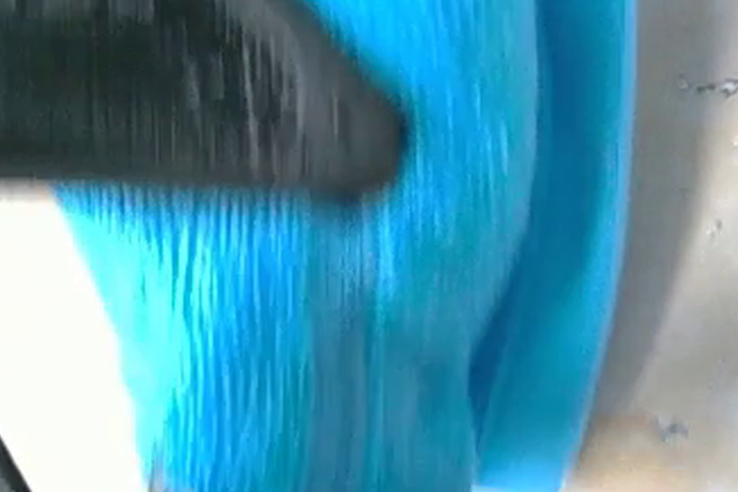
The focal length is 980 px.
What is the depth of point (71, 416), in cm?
28.5
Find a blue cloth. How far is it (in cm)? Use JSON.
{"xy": [367, 345], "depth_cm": 12.5}
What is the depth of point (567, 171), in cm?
14.0
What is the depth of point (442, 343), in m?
0.130
